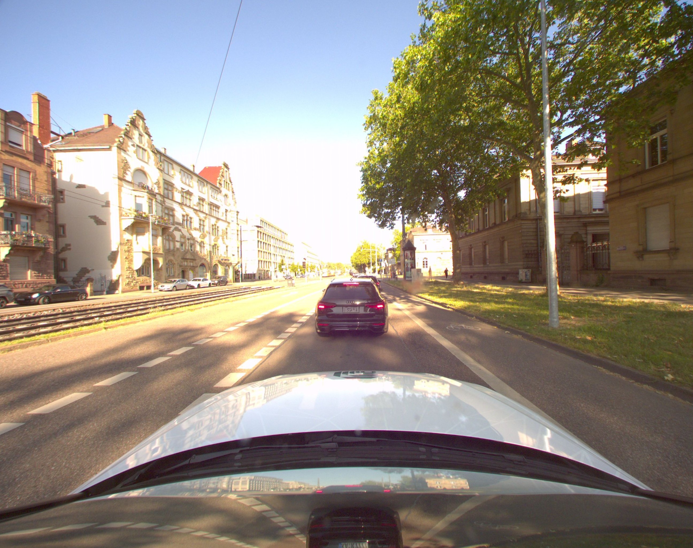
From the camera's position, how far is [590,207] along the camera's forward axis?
842 inches

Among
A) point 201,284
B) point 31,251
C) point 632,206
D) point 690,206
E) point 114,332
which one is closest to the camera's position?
point 114,332

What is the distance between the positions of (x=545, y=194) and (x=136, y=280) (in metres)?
38.8

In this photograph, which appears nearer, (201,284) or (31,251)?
(31,251)

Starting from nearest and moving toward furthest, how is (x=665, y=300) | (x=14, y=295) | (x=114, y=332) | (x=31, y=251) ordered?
(x=114, y=332)
(x=665, y=300)
(x=14, y=295)
(x=31, y=251)

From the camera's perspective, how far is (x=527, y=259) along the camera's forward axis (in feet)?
70.3

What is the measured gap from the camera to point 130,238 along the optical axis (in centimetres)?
3008

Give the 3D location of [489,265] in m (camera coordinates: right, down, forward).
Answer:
(14.42, -0.72, 27.00)

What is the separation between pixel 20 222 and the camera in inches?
800

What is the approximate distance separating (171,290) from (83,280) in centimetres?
877

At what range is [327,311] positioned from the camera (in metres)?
6.09

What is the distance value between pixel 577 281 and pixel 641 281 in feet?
12.3

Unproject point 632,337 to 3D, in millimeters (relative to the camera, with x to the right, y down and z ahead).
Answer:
(5232, 1183, 4821)

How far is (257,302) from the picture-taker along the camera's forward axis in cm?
1410

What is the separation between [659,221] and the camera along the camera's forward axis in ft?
39.2

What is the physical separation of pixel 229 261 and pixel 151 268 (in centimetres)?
2468

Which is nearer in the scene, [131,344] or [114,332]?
[131,344]

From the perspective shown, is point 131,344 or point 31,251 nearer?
point 131,344

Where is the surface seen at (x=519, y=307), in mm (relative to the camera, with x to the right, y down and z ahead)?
(5755, 1167, 8888)

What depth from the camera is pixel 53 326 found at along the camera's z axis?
9.21 m

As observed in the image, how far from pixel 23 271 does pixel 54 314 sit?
50.3ft

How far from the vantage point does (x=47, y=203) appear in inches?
851

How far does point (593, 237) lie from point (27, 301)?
44.1m
